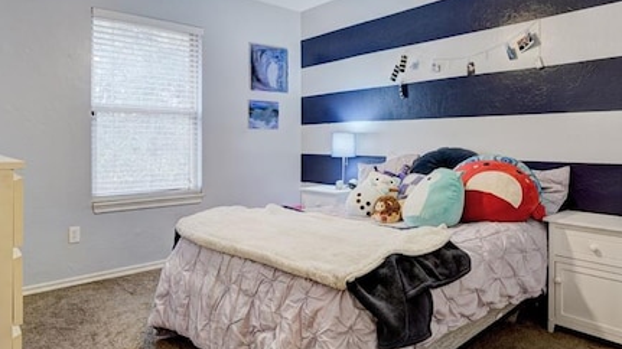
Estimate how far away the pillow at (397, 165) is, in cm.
352.0
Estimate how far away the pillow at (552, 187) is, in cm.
269.7
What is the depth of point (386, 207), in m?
2.609
